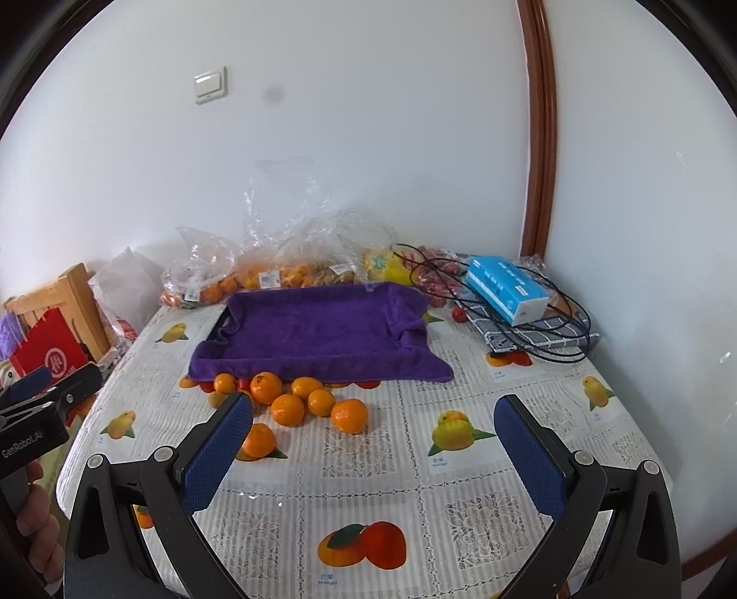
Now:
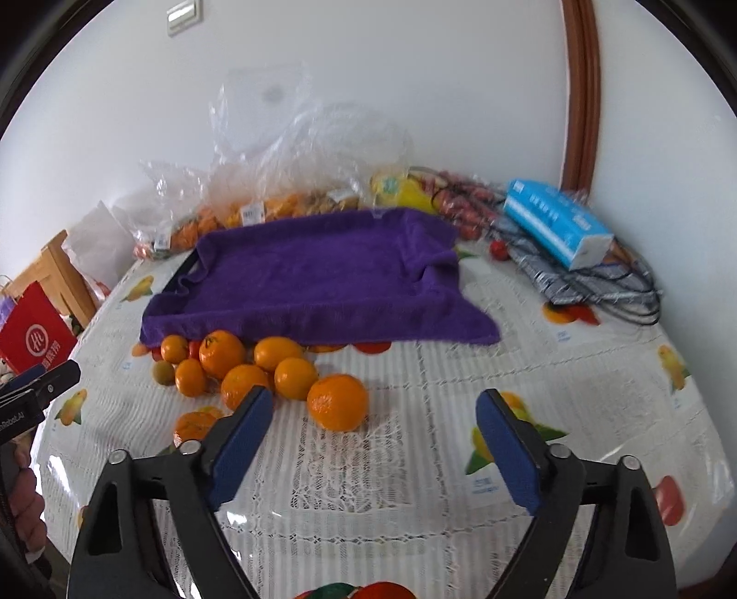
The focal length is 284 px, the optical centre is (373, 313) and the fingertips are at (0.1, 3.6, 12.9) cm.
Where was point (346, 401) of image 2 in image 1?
[356, 414]
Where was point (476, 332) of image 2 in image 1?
[436, 374]
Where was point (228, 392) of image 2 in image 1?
[276, 411]
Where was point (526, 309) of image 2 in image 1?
[474, 357]
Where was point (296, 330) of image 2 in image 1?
[318, 373]
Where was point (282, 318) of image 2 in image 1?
[309, 365]
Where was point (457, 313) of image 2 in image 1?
[424, 362]
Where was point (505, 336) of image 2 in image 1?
[457, 376]
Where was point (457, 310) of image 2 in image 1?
[423, 360]
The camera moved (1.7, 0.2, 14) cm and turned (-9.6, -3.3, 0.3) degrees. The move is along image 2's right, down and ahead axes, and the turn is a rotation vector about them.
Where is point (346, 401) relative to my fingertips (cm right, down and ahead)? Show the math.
Match in image 1: (356, 414)
Lens distortion: too large to triangulate
Estimated depth ≈ 17.9 cm
Right of the camera ≈ -1.8 cm
Down from the camera ≈ 5.7 cm
Offset = (right, down, depth) - fingertips = (-1.8, 5.7, 17.9) - (0.1, 3.6, 12.9) = (-1.9, 2.1, 5.0) cm
Between the fingers? no
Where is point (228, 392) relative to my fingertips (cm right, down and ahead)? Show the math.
Match in image 1: (276, 411)
Lens distortion: too large to triangulate
Estimated depth ≈ 19.1 cm
Right of the camera ≈ -11.1 cm
Down from the camera ≈ 6.0 cm
Offset = (right, down, depth) - fingertips = (-11.1, 6.0, 19.1) - (0.1, 3.6, 12.9) = (-11.2, 2.4, 6.2) cm
Between the fingers? no
